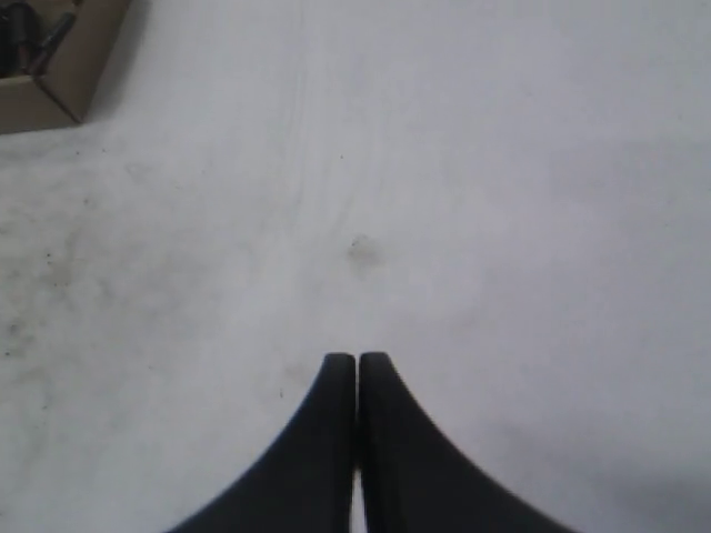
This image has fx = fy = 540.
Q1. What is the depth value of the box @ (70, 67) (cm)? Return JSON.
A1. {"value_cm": 33.6}

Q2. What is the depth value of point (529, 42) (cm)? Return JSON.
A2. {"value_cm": 31.1}

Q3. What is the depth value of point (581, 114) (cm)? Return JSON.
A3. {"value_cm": 27.9}

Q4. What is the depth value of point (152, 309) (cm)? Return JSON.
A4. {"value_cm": 26.7}

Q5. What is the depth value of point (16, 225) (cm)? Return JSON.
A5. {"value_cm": 31.2}

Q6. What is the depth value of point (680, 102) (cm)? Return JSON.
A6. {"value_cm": 27.2}

